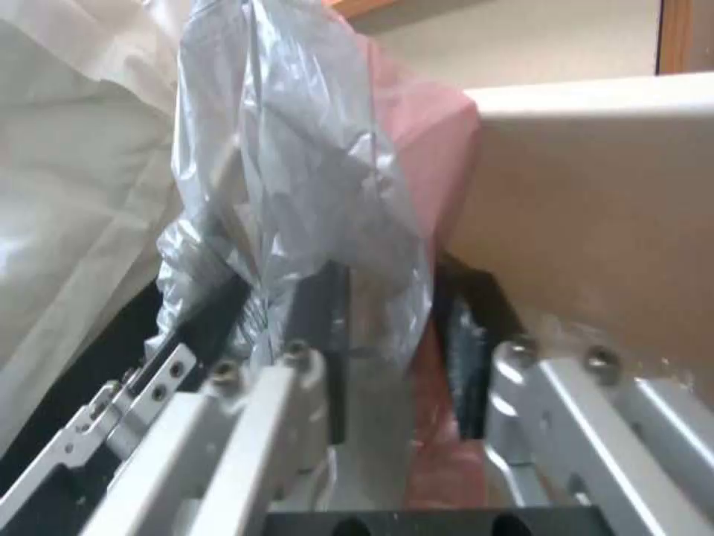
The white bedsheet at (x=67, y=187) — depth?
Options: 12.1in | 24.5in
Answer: 12.1in
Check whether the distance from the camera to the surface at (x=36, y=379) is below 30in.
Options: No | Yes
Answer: Yes
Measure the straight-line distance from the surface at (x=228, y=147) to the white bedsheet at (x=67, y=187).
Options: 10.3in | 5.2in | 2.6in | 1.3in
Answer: 10.3in
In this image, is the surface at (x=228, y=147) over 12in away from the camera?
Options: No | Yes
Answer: No
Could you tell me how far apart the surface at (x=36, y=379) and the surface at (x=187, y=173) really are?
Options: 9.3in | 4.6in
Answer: 9.3in
